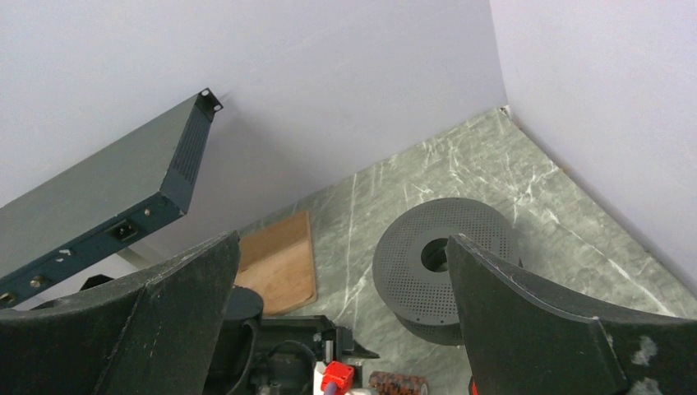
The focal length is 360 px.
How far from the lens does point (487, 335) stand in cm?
10.3

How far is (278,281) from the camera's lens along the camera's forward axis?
658mm

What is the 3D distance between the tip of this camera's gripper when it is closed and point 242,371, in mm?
207

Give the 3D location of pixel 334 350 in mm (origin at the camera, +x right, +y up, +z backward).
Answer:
(-18, -139, -320)

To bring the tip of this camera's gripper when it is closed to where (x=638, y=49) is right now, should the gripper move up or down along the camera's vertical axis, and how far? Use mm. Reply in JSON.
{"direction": "up", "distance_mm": 157}

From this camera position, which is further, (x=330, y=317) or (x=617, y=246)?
(x=330, y=317)

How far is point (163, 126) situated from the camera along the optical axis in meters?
0.557

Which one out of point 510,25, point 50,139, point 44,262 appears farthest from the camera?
point 50,139

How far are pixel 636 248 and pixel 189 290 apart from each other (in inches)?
20.97

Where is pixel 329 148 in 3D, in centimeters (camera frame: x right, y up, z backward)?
(-5.3, 9.8, -73.9)

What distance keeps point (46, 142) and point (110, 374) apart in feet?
2.472

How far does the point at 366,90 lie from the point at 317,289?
37.2 cm

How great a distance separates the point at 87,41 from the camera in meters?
0.537

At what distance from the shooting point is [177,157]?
45.0 cm

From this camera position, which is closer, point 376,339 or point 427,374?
point 427,374

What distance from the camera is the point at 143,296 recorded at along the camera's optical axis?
0.275 ft

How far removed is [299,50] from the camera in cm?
60.0

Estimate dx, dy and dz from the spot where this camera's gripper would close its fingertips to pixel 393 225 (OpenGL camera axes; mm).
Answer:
(65, -28, -404)

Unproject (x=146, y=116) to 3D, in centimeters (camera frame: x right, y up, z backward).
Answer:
(-36.8, 14.0, -62.5)

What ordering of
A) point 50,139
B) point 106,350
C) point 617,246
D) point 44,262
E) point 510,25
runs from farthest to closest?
point 50,139 > point 510,25 > point 617,246 > point 44,262 > point 106,350

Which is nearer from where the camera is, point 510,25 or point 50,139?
point 510,25

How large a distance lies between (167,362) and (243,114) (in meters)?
0.616

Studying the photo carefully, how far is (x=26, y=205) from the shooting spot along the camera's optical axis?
23.37 inches

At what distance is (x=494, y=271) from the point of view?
0.100 m

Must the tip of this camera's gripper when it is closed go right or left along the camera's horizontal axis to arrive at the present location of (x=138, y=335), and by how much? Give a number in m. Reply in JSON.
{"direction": "left", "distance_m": 0.044}

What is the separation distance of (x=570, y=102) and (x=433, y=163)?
0.872ft

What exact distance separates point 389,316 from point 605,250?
304 millimetres
